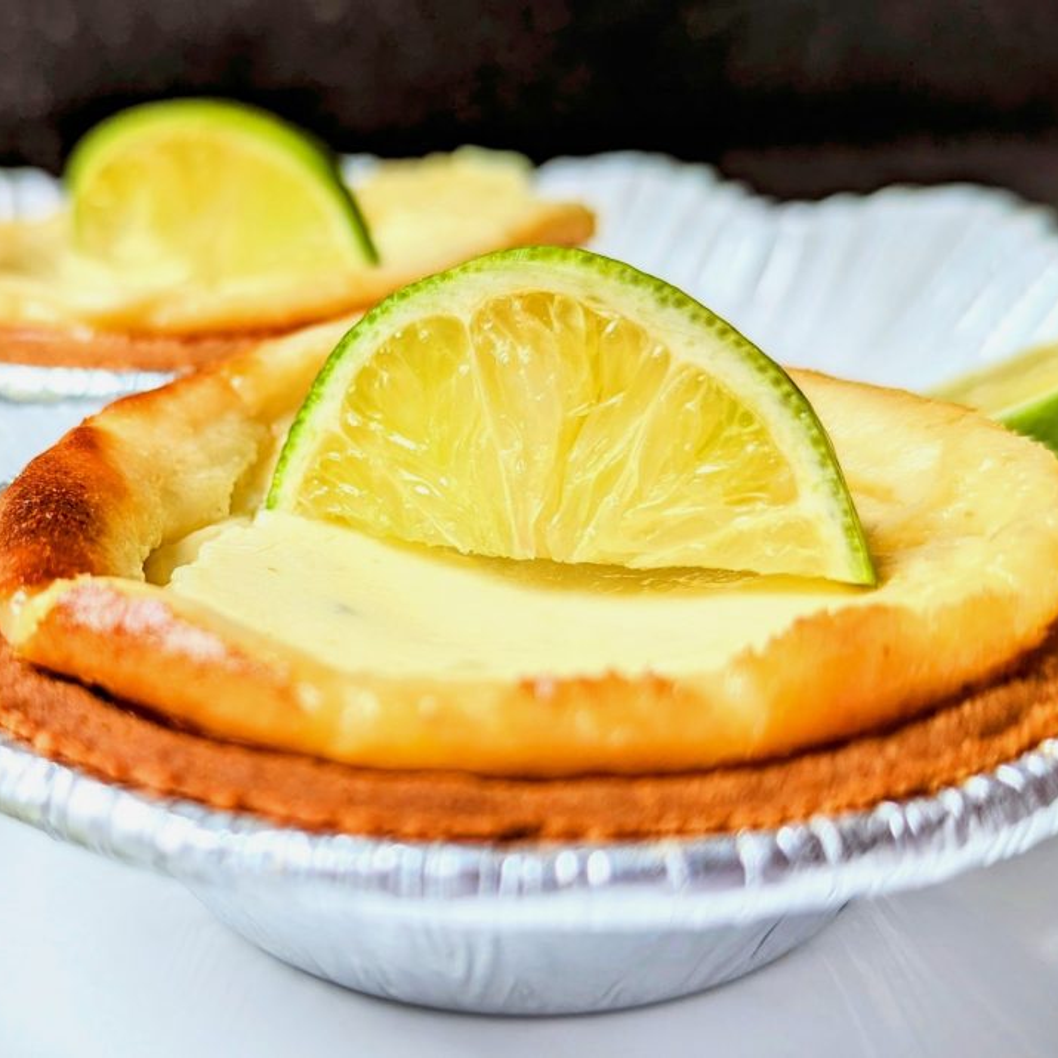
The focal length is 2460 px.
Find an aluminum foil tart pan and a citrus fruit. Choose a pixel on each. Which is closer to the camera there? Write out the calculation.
Aluminum foil tart pan: pixel (539, 887), depth ≈ 15.8 cm
Citrus fruit: pixel (568, 429), depth ≈ 19.4 cm
Depths: 15.8 < 19.4
Answer: aluminum foil tart pan
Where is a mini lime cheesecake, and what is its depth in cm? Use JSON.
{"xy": [506, 592], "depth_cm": 18.5}
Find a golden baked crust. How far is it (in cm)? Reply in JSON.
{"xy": [534, 802], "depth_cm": 16.3}
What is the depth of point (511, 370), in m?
0.194
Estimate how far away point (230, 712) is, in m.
0.169
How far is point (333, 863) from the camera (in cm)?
16.0
